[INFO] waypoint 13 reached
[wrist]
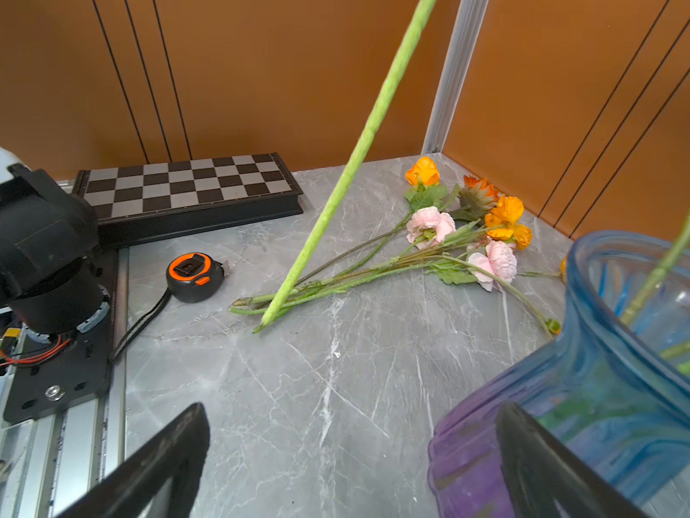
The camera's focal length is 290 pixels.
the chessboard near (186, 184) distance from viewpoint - 470 millimetres.
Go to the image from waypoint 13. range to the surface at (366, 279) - 396 millimetres.
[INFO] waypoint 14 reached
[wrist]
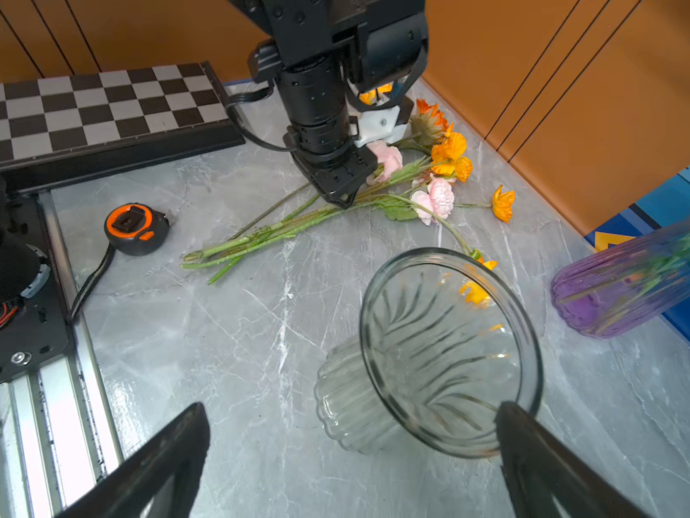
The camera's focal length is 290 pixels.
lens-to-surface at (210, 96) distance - 458 millimetres.
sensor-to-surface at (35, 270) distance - 309 millimetres.
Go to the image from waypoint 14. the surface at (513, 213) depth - 521 millimetres.
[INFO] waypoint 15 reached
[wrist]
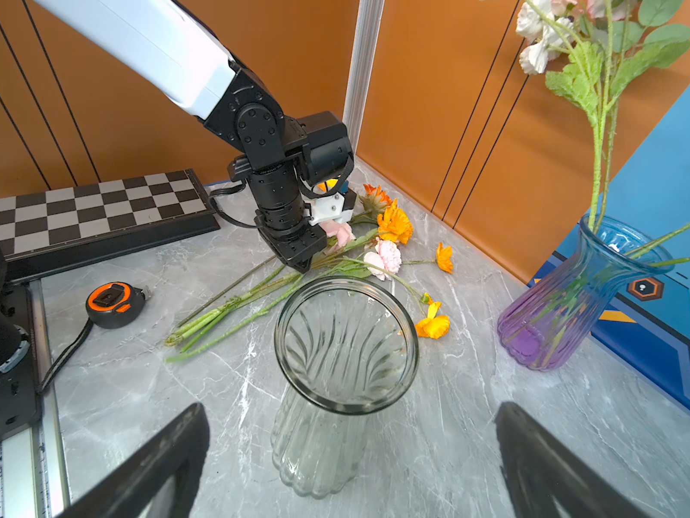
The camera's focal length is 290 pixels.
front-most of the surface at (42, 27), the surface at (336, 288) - The surface at (336, 288).
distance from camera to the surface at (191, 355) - 391 millimetres.
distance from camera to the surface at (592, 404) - 440 millimetres.
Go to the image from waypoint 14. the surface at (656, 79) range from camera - 402 millimetres.
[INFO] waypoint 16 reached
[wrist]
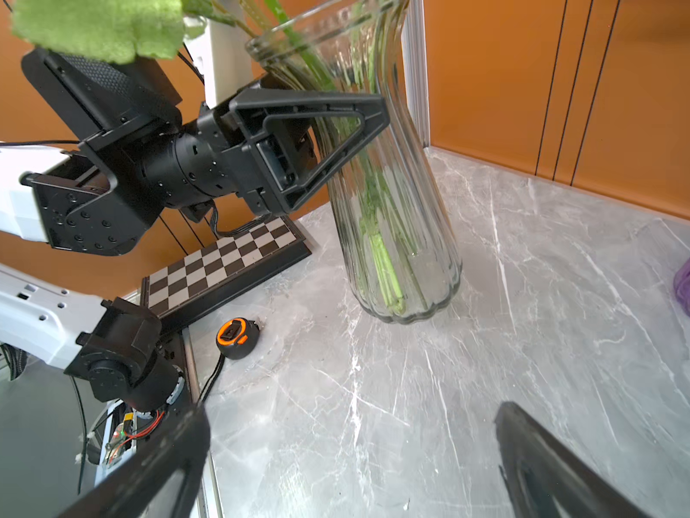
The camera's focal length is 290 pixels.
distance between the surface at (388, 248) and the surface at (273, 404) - 280 millimetres.
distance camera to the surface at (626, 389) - 298 millimetres.
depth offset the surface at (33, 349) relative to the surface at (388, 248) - 99 millimetres.
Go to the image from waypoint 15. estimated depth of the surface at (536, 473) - 76 millimetres.
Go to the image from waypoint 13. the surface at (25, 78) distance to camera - 420 millimetres.
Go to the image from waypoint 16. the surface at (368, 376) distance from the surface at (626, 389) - 274 millimetres.
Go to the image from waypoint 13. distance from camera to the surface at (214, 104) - 540 millimetres.
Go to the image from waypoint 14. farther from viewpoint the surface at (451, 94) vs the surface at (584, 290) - The surface at (451, 94).
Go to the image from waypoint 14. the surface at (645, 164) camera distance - 446 millimetres.
